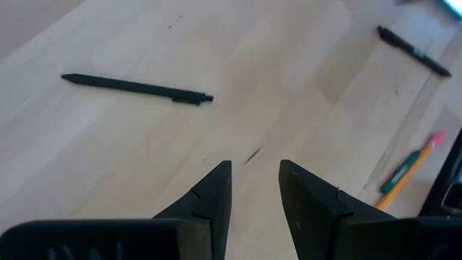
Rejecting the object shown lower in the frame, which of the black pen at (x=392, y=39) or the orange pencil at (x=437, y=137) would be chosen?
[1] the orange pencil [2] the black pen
2

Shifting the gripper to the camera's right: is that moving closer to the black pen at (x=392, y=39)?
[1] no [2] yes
2

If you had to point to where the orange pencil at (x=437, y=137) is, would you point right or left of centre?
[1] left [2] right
2

